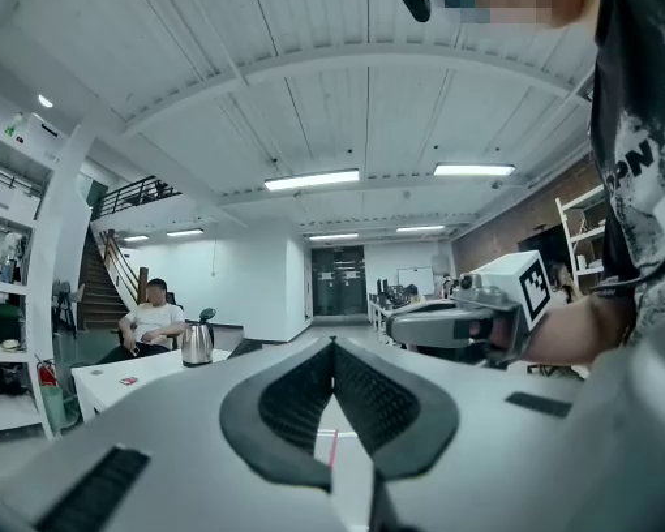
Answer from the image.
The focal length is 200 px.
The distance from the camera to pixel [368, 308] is 5.2 meters.
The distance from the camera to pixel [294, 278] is 4.8 meters.
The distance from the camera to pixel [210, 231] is 4.6 meters.
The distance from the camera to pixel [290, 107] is 1.6 meters.
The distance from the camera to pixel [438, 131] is 1.9 meters.
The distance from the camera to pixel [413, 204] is 4.0 meters.
